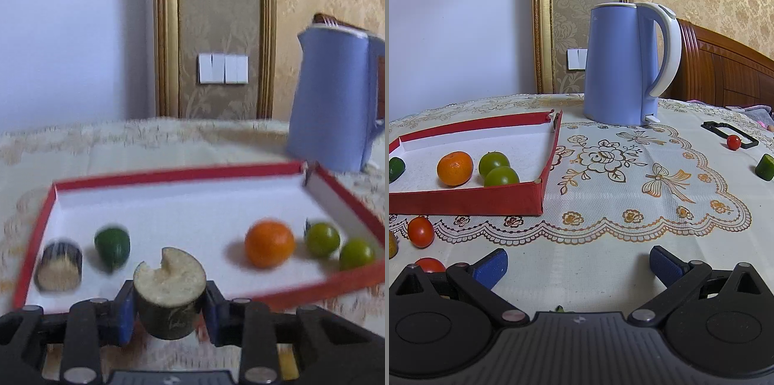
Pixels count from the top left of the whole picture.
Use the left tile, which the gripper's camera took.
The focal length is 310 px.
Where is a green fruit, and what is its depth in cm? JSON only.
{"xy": [112, 248], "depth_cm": 24.1}
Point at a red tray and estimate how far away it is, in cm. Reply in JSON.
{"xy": [328, 288], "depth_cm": 20.4}
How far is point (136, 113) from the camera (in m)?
0.94
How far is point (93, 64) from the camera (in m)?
0.82
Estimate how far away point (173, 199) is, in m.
0.34
